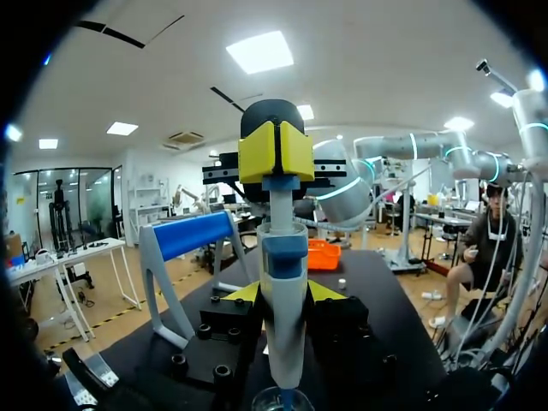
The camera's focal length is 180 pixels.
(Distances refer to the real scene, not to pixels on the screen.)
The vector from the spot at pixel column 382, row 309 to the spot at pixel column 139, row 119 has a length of 3.86 meters.
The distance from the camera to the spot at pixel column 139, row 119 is 2.15 meters.
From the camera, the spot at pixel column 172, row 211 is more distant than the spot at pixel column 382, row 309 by 4.10 meters.
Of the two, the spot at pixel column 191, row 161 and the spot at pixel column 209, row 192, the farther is the spot at pixel column 191, row 161.
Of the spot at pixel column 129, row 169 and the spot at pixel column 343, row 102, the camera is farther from the spot at pixel column 129, row 169.
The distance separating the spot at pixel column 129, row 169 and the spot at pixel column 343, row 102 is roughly 5.05 meters.
